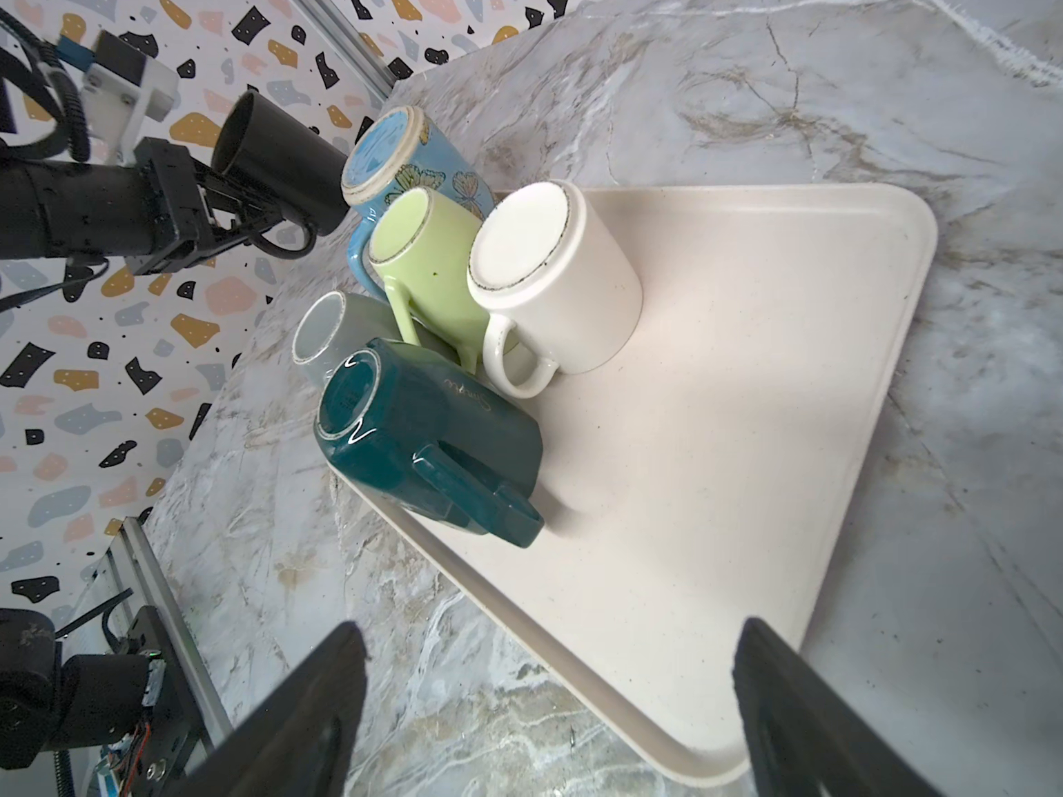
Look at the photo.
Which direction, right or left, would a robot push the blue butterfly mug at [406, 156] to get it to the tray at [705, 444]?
Right.
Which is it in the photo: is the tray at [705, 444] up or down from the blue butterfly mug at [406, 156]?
Down.
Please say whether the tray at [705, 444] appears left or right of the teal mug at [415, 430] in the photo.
Right.
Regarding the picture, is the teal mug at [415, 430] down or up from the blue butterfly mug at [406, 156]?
Down.
